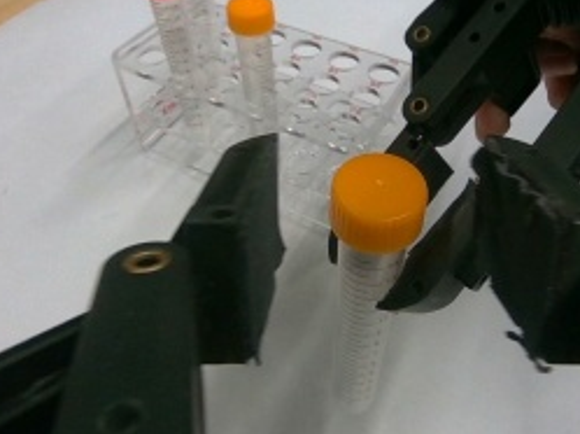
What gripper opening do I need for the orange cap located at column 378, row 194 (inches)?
0.8 inches
